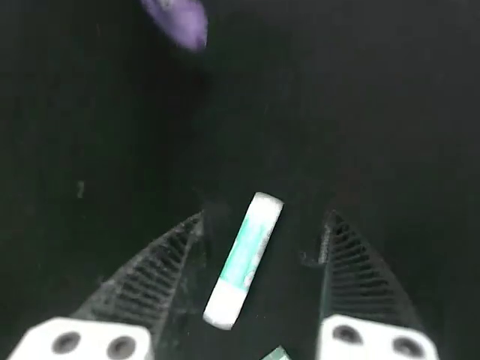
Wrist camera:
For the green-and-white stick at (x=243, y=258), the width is 2 cm.
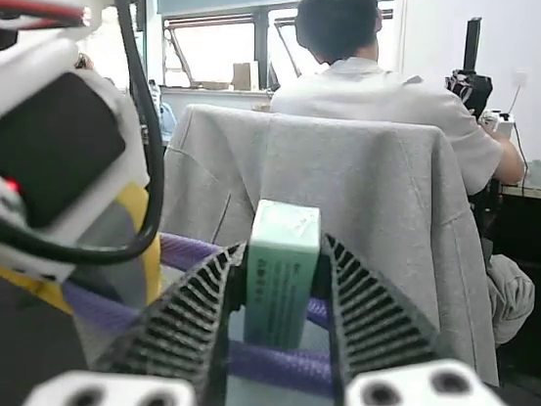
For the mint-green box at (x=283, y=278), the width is 2 cm.
